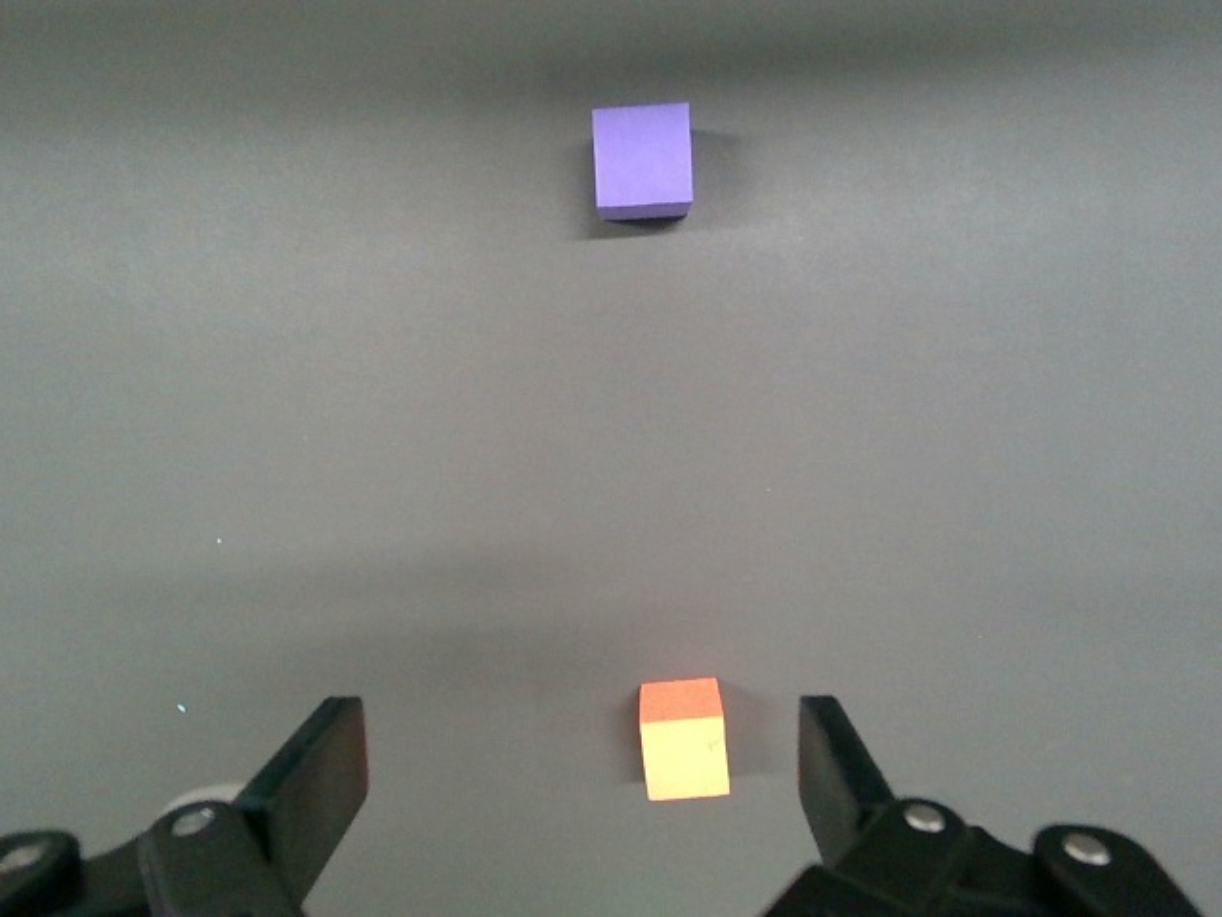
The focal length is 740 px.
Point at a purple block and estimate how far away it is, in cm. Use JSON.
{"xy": [638, 159], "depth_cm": 46.7}
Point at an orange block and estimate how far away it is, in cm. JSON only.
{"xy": [684, 742], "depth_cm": 53.5}
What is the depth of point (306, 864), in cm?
12.3
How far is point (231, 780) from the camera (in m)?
0.62
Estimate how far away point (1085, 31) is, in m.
0.49
